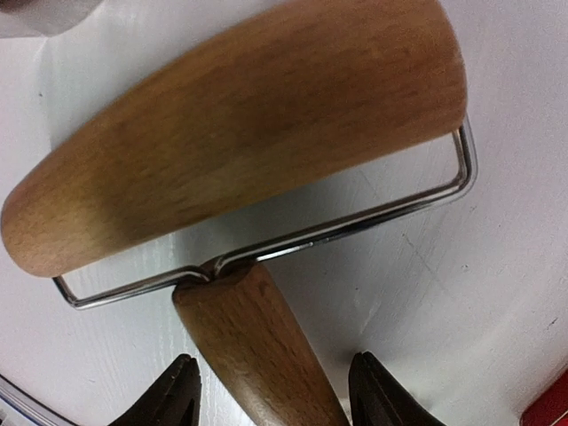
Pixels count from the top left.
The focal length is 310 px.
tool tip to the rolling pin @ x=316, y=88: 8.7 cm
